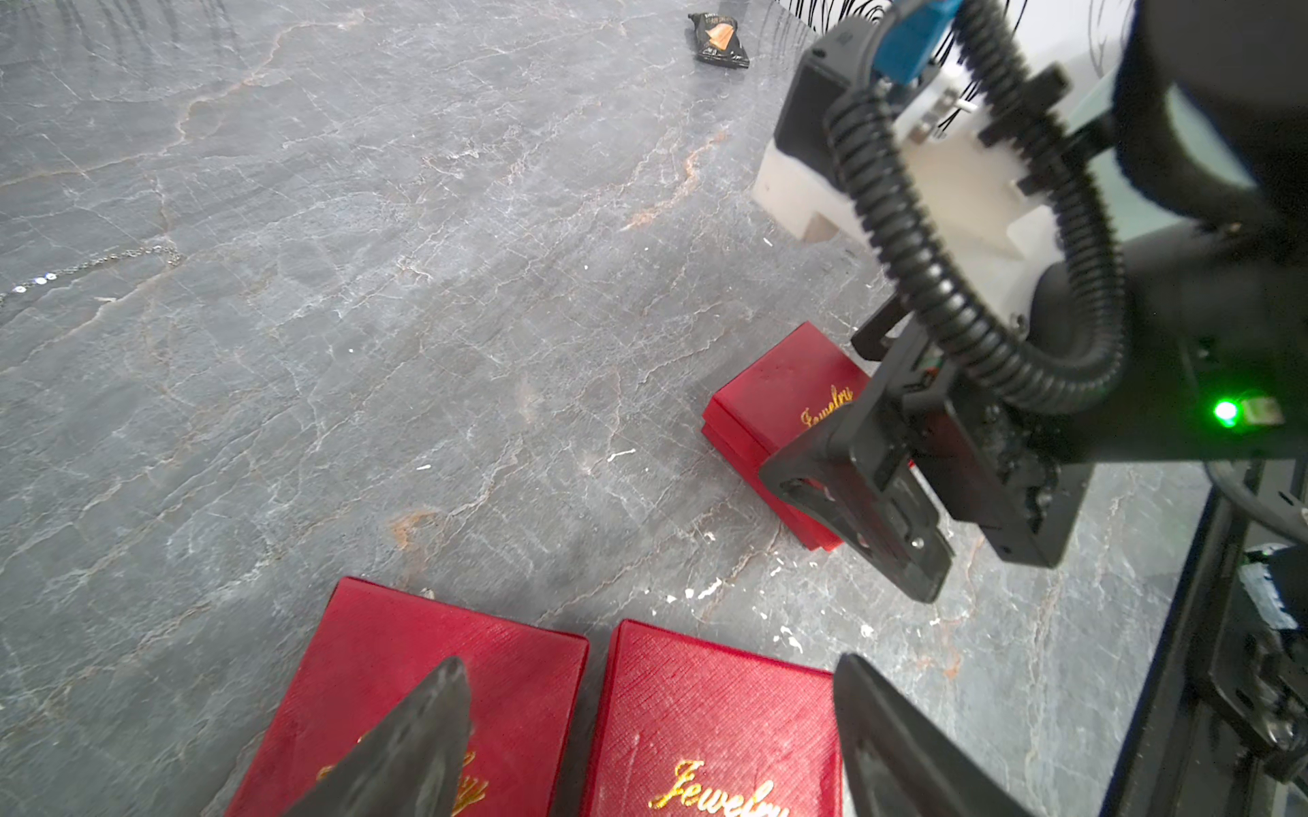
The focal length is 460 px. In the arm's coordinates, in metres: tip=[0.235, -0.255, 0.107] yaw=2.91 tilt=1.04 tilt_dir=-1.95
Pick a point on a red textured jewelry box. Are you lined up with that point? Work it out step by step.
Red textured jewelry box: at (806, 378)
Where the gripper would land if it went straight down: (597, 688)
Gap right in the image ~ 0.100 m
Gap up in the image ~ 0.132 m
Image right, in the arm's axes = (cos(yaw), sin(yaw)) = (cos(2.91), sin(2.91)) = (-0.973, 0.230)
Image up, in the arm's axes = (-sin(yaw), cos(yaw)) = (-0.230, -0.973)
Move = gap right * image right + gap up * image up = 0.100 * (-0.973, 0.230) + 0.132 * (-0.230, -0.973) = (-0.128, -0.105) m
Target = tip + move = (0.235, -0.255) + (-0.128, -0.105) = (0.107, -0.360) m
Length of the move = sqrt((-0.128)**2 + (-0.105)**2) = 0.166 m
Lined up (within 0.02 m)? 0.166 >= 0.02, so no
